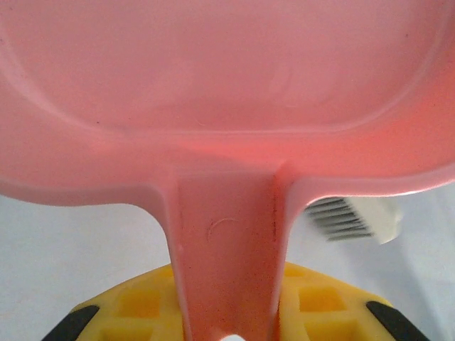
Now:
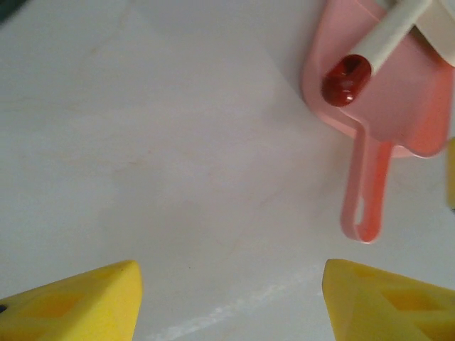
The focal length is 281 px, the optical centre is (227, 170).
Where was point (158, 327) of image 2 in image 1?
out of view
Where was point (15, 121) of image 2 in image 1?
out of view
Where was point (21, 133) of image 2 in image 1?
out of view
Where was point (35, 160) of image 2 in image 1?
out of view
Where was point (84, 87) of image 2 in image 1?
out of view
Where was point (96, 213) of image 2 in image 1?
out of view
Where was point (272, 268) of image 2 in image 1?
out of view
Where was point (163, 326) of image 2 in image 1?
out of view
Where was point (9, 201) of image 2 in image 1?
out of view
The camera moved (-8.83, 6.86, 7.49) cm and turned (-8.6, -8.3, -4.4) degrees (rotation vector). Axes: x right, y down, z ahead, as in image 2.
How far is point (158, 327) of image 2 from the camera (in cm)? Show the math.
In image 1: out of view, so can't triangulate
Estimated depth: about 18.2 cm
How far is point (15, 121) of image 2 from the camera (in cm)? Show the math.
In image 1: out of view, so can't triangulate
Estimated depth: about 16.1 cm
